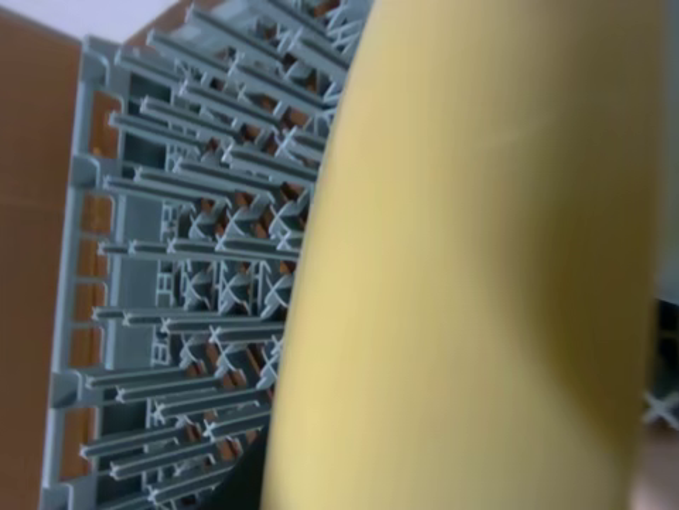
Operator: Let me check the distance from the spot at x=135, y=211 to the spot at x=280, y=184. Measure in meters.
Robot: 0.162 m
Operator: How far from the spot at x=258, y=456 is the spot at x=86, y=77, in meters?
Robot: 0.448 m
Operator: I need to know which is nearer the camera, the spot at x=48, y=227 or the spot at x=113, y=446.
Robot: the spot at x=113, y=446
Operator: Depth check: which is nearer the camera, the spot at x=238, y=388 or the spot at x=135, y=211?
Robot: the spot at x=238, y=388
Operator: Distance from camera: which is greater, the spot at x=258, y=456 or the spot at x=86, y=77?
Robot: the spot at x=86, y=77
Operator: Please report the distance between the lens and the spot at x=280, y=184. Measure in meters.
Robot: 0.354 m
Operator: How long would a straight line from the spot at x=113, y=446 to the spot at x=238, y=388 be, in meters?
Robot: 0.118 m
